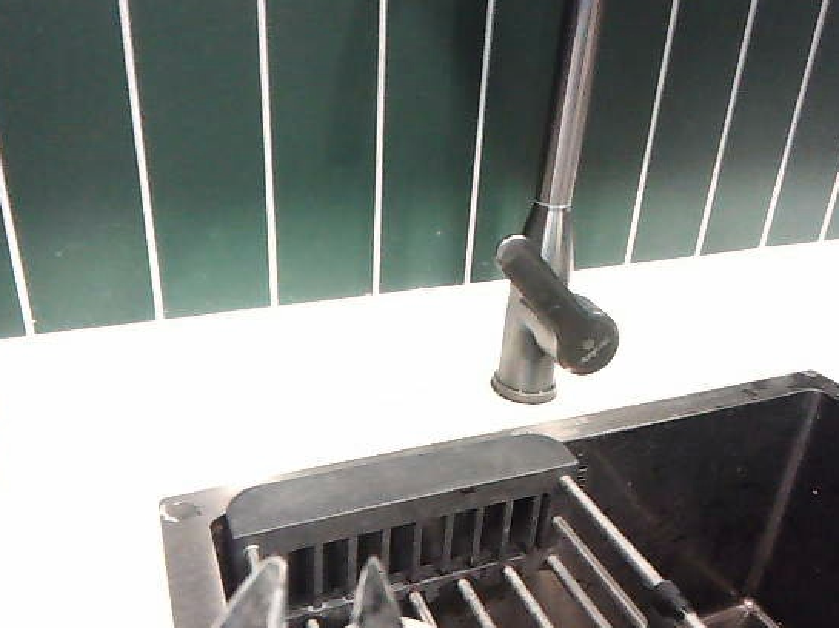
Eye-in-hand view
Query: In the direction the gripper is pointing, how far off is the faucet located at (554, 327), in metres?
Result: The forward offset of the faucet located at (554, 327) from the gripper's fingertips along the gripper's pointing direction is 0.300 m.
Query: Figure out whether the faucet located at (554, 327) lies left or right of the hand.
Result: For alignment with the faucet located at (554, 327), the direction of travel is right.
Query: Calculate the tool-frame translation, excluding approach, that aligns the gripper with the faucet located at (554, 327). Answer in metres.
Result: The sideways and vertical offset from the gripper's axis to the faucet located at (554, 327) is 0.105 m to the right and 0.134 m down.
